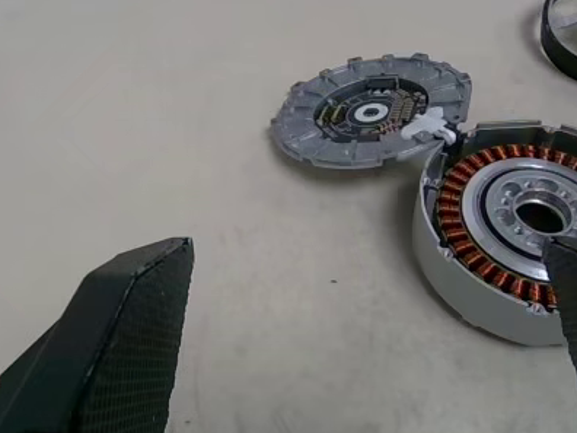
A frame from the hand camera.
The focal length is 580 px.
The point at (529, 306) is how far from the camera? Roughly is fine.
19 cm.

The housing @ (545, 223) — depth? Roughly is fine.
22 cm.

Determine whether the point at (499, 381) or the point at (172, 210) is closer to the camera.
The point at (499, 381).

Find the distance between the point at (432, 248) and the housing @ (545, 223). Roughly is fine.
5 cm.

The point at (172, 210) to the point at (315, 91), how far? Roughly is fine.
9 cm.

